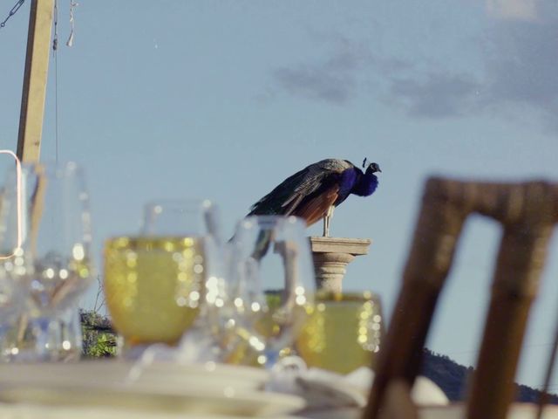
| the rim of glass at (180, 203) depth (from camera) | 2.06 m |
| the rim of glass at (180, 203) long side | 0.08 m |
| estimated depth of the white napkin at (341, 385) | 1.96 m |
